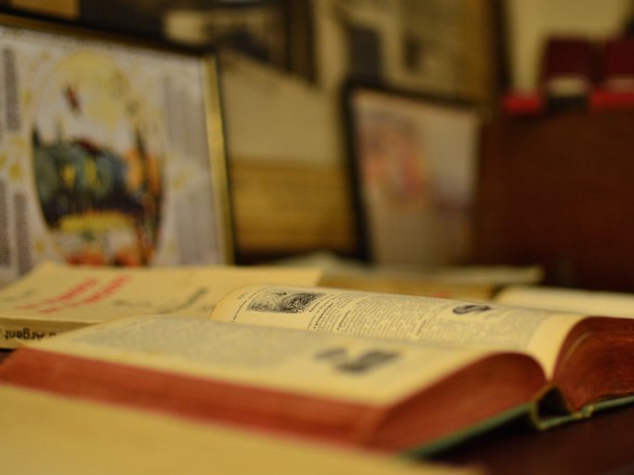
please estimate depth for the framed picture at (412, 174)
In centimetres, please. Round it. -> 109 centimetres
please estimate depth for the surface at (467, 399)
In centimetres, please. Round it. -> 46 centimetres
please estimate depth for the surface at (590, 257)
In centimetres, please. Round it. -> 95 centimetres
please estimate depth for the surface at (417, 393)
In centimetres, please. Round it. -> 44 centimetres
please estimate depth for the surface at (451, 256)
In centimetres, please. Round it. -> 114 centimetres
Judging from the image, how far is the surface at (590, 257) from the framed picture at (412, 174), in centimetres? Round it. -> 23 centimetres
